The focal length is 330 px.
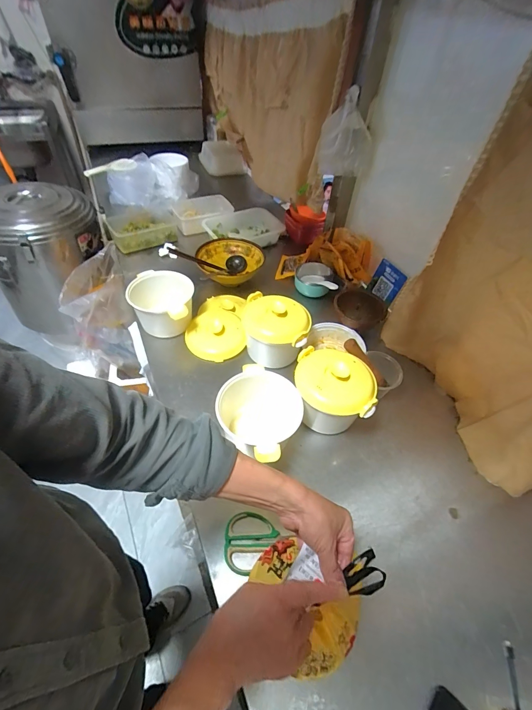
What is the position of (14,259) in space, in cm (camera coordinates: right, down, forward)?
(-93.7, -35.4, 121.2)

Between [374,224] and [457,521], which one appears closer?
[457,521]

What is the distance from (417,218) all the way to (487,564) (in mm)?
1171

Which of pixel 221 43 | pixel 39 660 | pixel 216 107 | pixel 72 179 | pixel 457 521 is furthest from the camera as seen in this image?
pixel 72 179

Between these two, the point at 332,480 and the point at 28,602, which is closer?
the point at 28,602

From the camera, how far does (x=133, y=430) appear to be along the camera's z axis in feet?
1.127

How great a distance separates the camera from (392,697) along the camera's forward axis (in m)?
0.474

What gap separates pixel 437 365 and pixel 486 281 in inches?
9.99

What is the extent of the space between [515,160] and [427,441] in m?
0.588

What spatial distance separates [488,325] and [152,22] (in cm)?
224.8

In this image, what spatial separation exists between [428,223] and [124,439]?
4.575 feet

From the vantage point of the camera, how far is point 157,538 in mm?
1235

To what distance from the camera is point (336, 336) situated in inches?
36.95

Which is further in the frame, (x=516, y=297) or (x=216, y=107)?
(x=216, y=107)

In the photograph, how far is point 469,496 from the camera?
0.680 meters

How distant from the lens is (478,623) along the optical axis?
53.6cm

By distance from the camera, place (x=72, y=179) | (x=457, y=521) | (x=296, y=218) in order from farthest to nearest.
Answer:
(x=72, y=179) > (x=296, y=218) > (x=457, y=521)

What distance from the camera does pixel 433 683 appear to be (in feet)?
1.592

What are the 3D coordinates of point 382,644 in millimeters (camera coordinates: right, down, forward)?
(184, 458, 515)

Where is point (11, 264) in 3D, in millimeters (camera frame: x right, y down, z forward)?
(-958, -338, 1223)

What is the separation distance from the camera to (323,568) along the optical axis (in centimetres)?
40.4

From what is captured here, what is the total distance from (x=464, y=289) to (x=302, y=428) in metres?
0.493

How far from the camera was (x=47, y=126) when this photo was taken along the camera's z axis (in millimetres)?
2139
